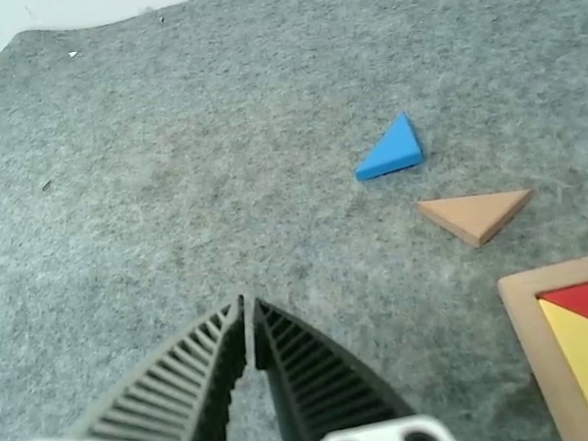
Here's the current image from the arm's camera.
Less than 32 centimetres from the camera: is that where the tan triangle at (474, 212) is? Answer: Yes
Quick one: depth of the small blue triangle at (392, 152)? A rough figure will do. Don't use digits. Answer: Twenty-four centimetres
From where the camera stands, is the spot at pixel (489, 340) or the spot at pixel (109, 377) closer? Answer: The spot at pixel (489, 340)
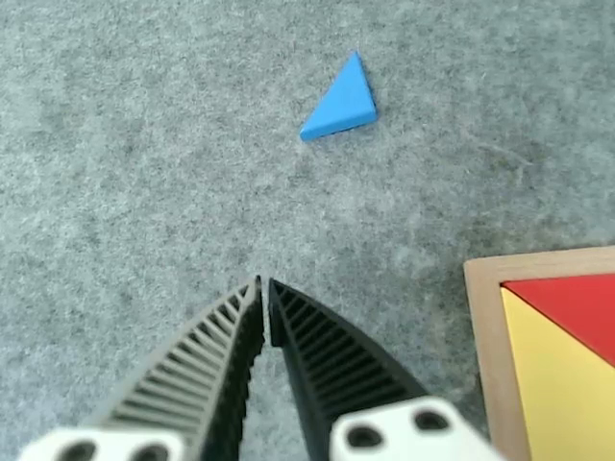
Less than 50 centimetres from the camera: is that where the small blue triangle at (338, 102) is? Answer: Yes
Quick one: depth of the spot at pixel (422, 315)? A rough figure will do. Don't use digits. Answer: Sixteen centimetres
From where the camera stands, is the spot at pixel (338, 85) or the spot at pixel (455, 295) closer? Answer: The spot at pixel (455, 295)
